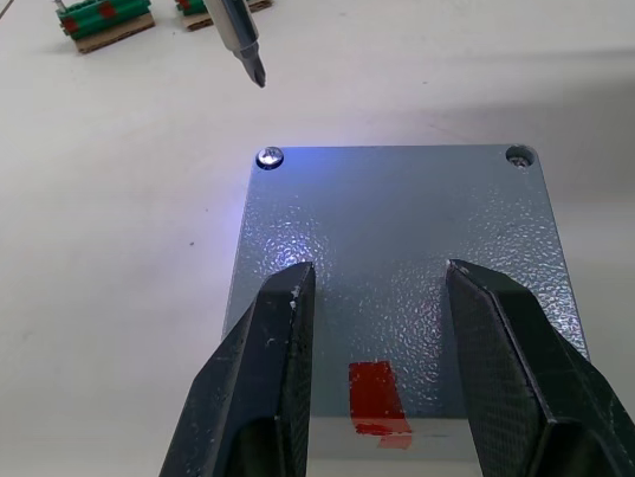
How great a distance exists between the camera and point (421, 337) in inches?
3.75

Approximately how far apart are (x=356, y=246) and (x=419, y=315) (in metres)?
0.022

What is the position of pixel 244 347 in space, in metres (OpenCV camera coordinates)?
(-0.010, 0.016, 0.068)

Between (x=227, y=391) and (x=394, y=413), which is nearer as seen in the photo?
(x=227, y=391)

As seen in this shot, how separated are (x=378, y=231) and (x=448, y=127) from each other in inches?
4.62

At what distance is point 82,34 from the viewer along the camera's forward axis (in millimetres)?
257

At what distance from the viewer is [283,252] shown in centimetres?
10.8

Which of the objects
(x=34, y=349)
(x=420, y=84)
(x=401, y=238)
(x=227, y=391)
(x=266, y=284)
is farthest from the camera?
(x=420, y=84)

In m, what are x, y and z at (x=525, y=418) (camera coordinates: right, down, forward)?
(0.028, 0.024, 0.060)

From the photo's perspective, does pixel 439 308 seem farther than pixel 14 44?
No

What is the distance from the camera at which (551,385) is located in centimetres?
5.9

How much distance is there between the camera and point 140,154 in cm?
21.3

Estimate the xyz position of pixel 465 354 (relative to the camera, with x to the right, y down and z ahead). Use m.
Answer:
(0.028, 0.022, 0.088)

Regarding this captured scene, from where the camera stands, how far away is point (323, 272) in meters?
0.104

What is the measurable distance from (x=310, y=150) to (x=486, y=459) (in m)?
0.084

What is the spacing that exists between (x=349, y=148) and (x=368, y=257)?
34mm

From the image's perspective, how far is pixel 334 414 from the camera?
0.291ft

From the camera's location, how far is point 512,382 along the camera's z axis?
0.063 metres

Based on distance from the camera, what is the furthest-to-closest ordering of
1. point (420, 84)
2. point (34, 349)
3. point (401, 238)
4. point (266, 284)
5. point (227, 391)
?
point (420, 84) > point (34, 349) > point (401, 238) > point (266, 284) > point (227, 391)

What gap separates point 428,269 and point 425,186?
2.4 cm

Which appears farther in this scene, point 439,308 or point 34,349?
point 34,349

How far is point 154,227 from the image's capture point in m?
0.188

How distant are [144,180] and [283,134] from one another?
0.064 metres
